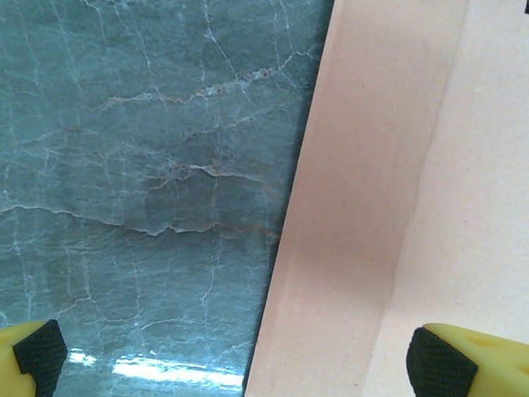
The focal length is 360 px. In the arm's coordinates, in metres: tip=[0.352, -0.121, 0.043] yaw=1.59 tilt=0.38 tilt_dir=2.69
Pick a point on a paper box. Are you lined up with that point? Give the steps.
Paper box: at (406, 230)
Going straight down, the gripper lands at: (221, 296)
Gap right in the picture ≈ 0.068 m
Gap up in the picture ≈ 0.021 m
Picture right, in the arm's axes = (cos(yaw), sin(yaw)) = (cos(1.59), sin(1.59)) = (-0.019, 1.000)
Picture up, in the arm's axes = (-sin(yaw), cos(yaw)) = (-1.000, -0.019)
Move = gap right · picture right + gap up · picture up = 0.068 · (-0.019, 1.000) + 0.021 · (-1.000, -0.019) = (-0.022, 0.068) m
Target = tip + move = (0.352, -0.121) + (-0.022, 0.068) = (0.330, -0.053) m
Distance to move = √((-0.022)² + 0.068²) = 0.071 m
Lined up (within 0.02 m)? 0.071 ≥ 0.02, so no
